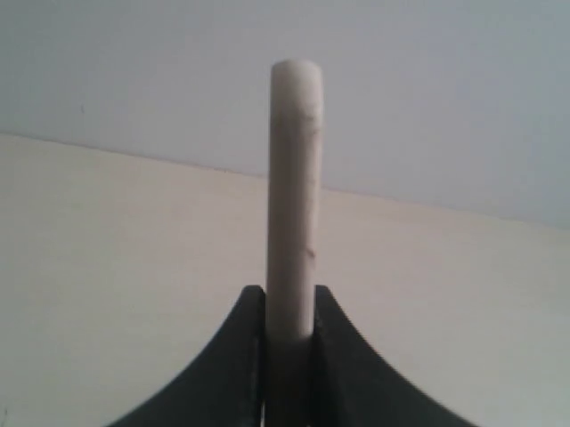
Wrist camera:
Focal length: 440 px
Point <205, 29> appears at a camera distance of 406 mm.
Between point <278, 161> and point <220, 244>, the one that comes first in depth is point <278, 161>.
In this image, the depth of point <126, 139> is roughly 479 mm.
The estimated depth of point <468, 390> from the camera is 403 mm.
